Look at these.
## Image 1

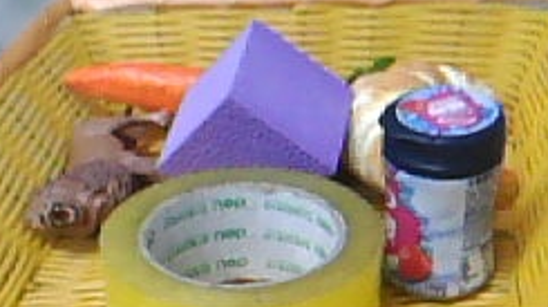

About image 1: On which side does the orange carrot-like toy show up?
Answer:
left
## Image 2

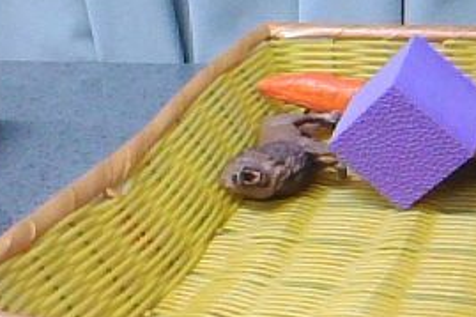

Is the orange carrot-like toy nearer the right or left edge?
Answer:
right
